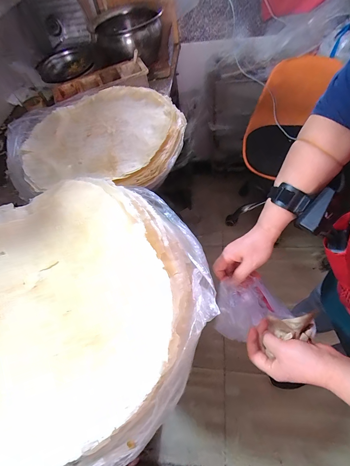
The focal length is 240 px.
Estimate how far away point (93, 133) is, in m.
0.536
